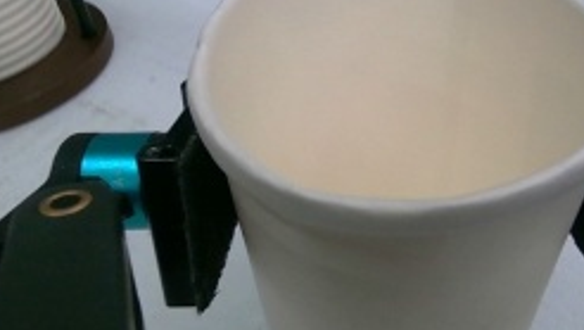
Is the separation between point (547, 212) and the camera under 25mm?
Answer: Nope.
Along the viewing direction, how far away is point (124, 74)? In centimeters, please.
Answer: 26.0cm.
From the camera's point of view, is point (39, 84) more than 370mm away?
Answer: Nope.
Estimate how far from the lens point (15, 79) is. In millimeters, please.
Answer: 247mm.
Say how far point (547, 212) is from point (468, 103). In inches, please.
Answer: 1.6in.
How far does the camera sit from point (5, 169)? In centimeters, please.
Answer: 22.3cm.
